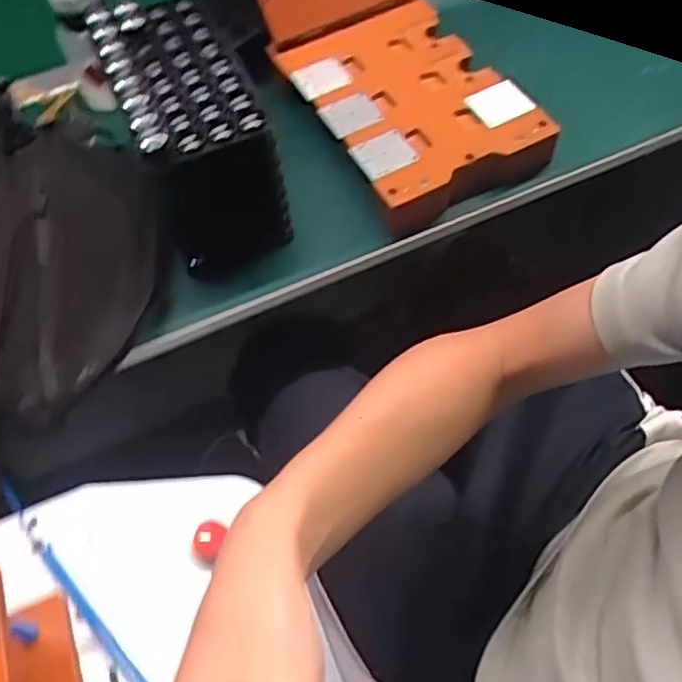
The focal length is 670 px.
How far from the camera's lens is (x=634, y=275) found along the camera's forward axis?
15.59 inches

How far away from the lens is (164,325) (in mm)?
534

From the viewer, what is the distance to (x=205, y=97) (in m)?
0.52

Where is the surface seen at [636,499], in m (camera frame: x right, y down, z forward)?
(0.232, 0.125, 0.523)

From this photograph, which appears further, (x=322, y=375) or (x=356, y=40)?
(x=356, y=40)

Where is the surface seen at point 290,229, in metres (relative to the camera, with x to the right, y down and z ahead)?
(-0.045, -0.099, 0.597)

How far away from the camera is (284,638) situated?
0.24 meters

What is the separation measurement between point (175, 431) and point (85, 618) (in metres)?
0.27

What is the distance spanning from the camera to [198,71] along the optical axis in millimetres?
530

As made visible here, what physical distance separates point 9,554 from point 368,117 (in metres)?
0.47

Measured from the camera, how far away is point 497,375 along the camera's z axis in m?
0.43

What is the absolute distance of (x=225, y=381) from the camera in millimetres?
701

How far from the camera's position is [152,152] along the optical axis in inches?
18.28

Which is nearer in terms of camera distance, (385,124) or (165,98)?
(165,98)

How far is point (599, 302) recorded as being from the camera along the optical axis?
15.75 inches

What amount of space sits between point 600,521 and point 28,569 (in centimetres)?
43.0

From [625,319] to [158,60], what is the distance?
0.40 metres

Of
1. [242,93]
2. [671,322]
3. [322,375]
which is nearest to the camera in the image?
[671,322]

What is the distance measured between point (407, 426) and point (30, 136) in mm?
433

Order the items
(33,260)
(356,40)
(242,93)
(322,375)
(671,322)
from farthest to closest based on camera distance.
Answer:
(356,40), (322,375), (33,260), (242,93), (671,322)

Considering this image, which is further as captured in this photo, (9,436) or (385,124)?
(385,124)

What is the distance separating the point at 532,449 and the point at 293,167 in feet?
1.12

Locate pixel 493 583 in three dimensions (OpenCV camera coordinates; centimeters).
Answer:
(12.9, 20.5, 56.0)
